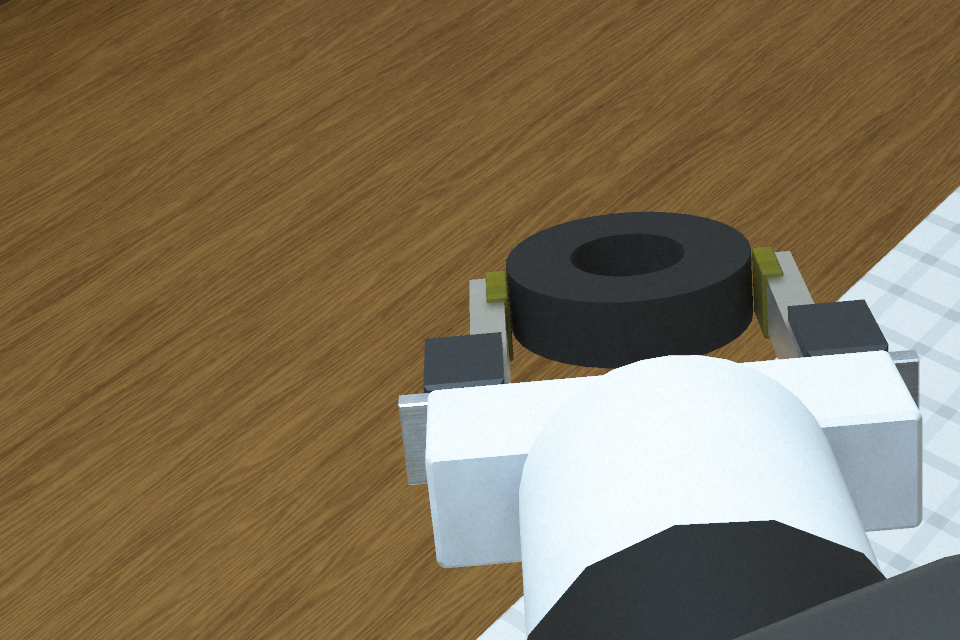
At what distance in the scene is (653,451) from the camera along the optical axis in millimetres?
347

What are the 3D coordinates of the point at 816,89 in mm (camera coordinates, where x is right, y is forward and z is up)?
(437, 2373, 299)

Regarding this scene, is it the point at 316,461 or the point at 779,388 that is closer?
the point at 779,388

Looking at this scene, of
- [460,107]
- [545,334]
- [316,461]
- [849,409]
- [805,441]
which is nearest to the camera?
[805,441]

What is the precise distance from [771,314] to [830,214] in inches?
67.95

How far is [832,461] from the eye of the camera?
371 millimetres

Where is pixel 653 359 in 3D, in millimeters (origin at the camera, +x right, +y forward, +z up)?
(36, 384, -8)

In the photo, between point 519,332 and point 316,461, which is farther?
point 316,461

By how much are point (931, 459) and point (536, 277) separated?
352mm

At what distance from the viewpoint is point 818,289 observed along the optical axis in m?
2.066

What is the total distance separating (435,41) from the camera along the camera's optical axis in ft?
8.175

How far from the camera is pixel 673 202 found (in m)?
2.198

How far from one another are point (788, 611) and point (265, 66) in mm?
2231

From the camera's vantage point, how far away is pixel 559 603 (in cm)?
31.7

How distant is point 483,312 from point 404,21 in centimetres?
209.5

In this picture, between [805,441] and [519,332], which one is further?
[519,332]

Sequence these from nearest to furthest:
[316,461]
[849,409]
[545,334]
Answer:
[849,409] → [545,334] → [316,461]

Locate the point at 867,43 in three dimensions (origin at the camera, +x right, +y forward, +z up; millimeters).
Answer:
(520, 2453, 371)

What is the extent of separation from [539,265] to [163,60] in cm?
204.8

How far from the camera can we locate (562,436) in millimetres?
376

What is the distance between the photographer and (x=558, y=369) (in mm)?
1977

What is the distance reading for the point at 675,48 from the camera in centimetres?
245.9

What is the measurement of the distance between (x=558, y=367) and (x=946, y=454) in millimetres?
1191
